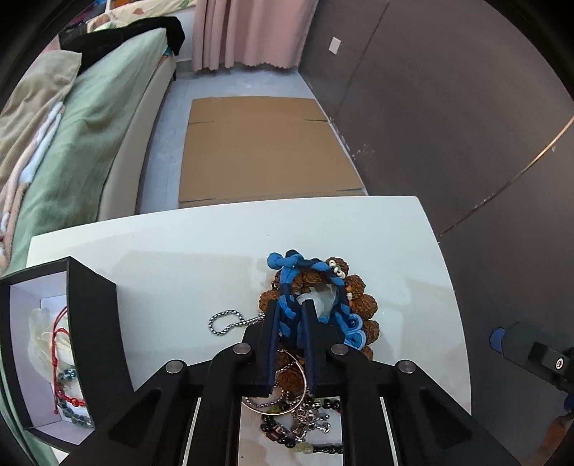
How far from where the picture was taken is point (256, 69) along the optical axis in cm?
111.9

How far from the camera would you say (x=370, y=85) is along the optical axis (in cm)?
63.3

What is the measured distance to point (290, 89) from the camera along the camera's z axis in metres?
1.053

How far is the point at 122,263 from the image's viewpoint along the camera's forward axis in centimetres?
13.3

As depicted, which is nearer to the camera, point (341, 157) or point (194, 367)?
point (194, 367)

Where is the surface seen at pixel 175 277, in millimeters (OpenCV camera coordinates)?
(-80, 20, 140)

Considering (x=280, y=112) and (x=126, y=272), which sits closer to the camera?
(x=126, y=272)

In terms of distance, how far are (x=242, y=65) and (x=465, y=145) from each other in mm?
1487

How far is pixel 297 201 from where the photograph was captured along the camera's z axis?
18.3 cm

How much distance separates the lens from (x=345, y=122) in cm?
85.2

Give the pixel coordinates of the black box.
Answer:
(90, 323)

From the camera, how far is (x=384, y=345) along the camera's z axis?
150mm

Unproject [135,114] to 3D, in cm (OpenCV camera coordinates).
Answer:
(-44.1, -38.8, 42.9)

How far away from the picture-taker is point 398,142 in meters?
0.599

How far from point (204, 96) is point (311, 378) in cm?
127.3

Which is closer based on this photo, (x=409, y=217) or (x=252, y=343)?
(x=252, y=343)

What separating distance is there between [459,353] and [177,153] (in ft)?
3.130

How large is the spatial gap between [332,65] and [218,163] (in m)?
0.785

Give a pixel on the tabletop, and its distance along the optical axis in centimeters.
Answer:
(179, 251), 14.8 centimeters
